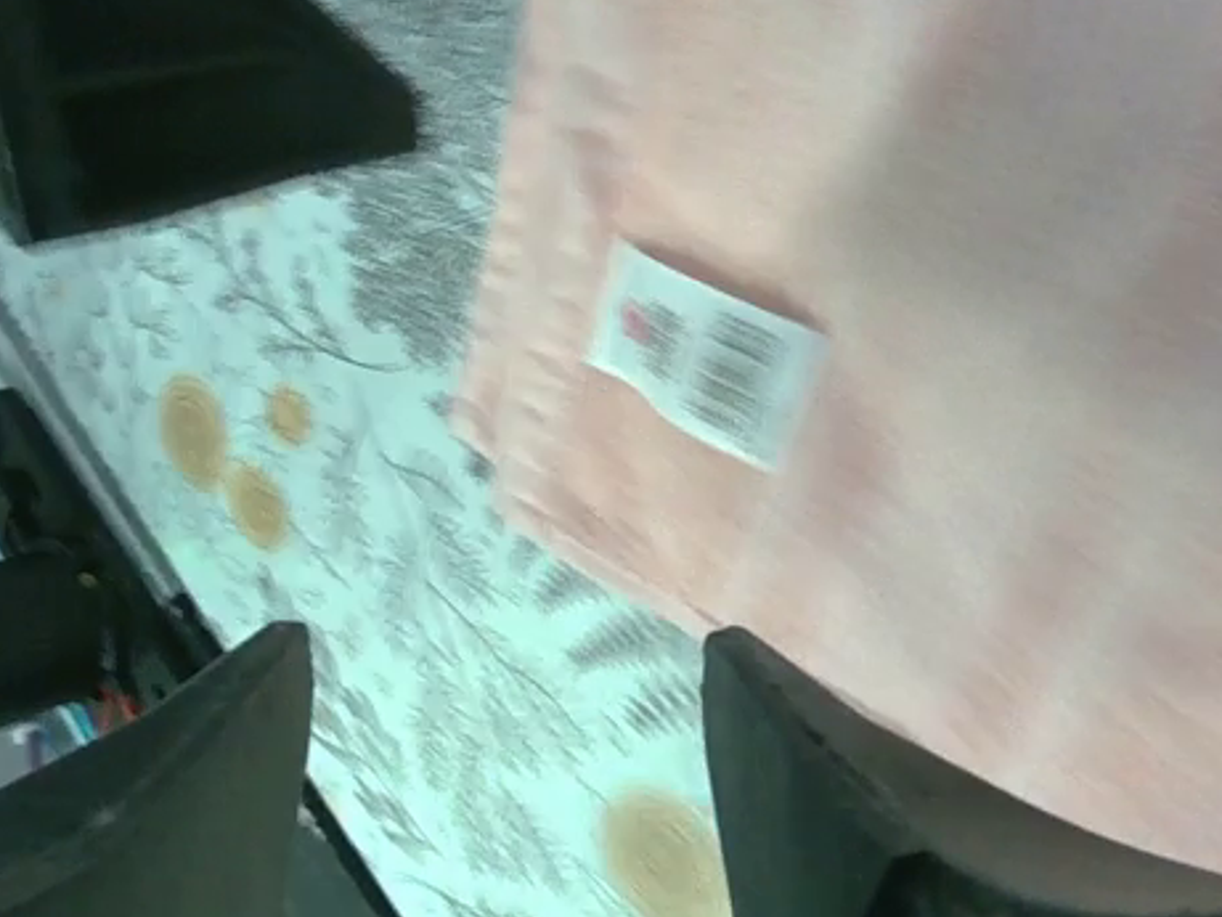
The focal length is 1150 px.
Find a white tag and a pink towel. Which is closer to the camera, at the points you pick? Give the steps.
White tag: at (701, 348), depth: about 24.1 cm
Pink towel: at (1130, 128), depth: about 18.2 cm
Compare the depths: 18.2 < 24.1
Closer: pink towel
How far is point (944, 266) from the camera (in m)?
0.205
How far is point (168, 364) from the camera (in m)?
0.399
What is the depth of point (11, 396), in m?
0.470
